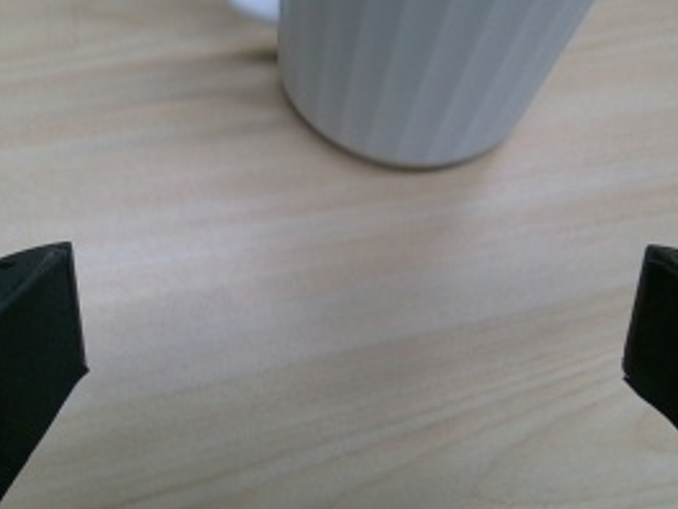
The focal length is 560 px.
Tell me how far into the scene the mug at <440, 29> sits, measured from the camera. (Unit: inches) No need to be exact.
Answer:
5 inches.
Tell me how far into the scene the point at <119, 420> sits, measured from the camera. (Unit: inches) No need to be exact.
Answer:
5 inches.
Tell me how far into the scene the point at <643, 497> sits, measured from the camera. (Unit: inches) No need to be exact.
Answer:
5 inches.
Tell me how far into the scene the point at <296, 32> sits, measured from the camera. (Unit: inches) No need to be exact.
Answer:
6 inches.
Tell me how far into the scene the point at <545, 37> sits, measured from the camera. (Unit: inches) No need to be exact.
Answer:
5 inches.
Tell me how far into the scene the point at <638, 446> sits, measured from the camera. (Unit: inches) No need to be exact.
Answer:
6 inches.
